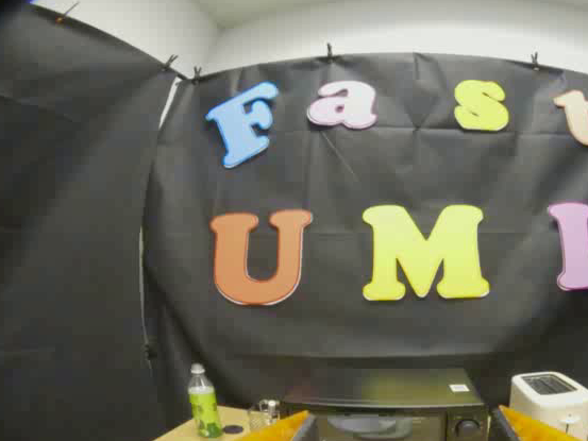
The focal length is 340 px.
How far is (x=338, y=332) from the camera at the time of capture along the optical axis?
85.2 cm

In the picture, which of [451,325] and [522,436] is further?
[451,325]

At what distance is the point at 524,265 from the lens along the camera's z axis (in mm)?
777

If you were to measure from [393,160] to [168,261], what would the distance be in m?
0.772

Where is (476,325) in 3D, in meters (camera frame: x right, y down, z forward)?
(0.469, 0.311, 0.756)

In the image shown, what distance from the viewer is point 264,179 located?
108.0cm

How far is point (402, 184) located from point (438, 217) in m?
0.157

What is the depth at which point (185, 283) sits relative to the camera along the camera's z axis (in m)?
0.998

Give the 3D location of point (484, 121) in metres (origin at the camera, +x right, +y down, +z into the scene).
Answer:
(0.585, -0.406, 0.964)

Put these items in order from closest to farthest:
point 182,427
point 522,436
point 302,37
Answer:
1. point 522,436
2. point 182,427
3. point 302,37

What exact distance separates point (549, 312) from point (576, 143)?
67.0 cm

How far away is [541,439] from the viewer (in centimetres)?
7.0

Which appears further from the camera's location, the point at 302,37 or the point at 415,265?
the point at 302,37

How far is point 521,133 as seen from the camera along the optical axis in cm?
91.2

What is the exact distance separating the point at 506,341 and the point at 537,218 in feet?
1.412

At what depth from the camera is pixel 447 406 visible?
39.2 centimetres

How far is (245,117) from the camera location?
117.6 cm
